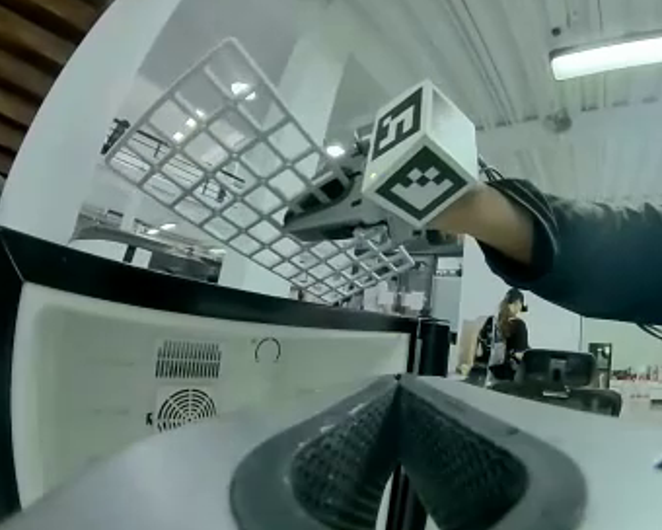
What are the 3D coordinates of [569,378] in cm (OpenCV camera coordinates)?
(87.7, 46.4, 86.4)

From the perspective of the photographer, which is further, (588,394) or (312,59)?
(312,59)

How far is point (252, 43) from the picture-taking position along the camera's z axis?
239.6cm

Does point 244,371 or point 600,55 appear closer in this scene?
point 244,371

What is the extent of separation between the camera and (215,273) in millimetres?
1536

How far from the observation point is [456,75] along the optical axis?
1.733 meters

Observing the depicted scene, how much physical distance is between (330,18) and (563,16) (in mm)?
1353

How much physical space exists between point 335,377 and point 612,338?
15.947 feet

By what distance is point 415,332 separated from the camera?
39.7cm

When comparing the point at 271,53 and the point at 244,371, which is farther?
the point at 271,53

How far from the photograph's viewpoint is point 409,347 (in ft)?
1.283

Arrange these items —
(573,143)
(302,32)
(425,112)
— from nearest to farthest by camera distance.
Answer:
(425,112)
(302,32)
(573,143)

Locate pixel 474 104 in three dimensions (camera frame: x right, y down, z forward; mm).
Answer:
(1118, -1298, 1963)

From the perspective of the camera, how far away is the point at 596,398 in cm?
74.9

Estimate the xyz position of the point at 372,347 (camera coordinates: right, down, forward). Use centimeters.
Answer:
(5.6, 11.6, 40.3)

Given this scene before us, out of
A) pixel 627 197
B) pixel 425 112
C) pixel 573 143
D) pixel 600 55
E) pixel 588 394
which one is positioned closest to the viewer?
pixel 425 112

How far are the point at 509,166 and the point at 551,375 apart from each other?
2.569m

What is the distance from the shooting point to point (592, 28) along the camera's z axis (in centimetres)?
93.9

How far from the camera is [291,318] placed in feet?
0.821

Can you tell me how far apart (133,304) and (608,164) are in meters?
3.557

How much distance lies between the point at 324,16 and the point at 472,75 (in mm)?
1124

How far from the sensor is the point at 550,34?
3.668ft

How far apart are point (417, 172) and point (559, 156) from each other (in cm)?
312.2
